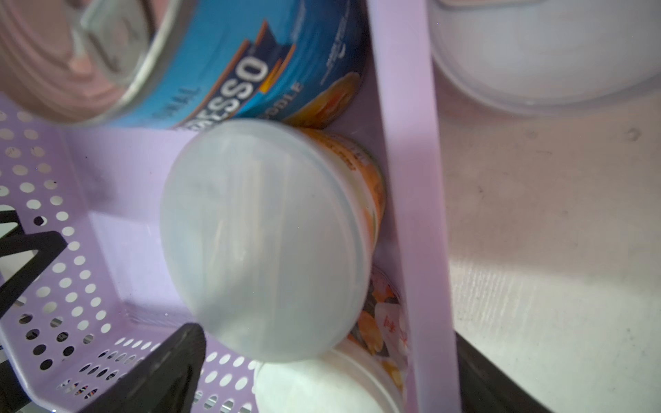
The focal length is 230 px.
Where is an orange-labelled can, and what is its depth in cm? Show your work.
Position in the image: (261, 232)
Edge pixels: (240, 354), (289, 126)
Apparent size = sqrt((289 - 240)**2 + (354 - 126)**2) = 233 px
True size ~ 7.8 cm
Distance = focal length * true size / apparent size = 230 * 7.8 / 233 = 7.7 cm
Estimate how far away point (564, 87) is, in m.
0.061
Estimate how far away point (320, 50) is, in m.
0.071
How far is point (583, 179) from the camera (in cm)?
10.8
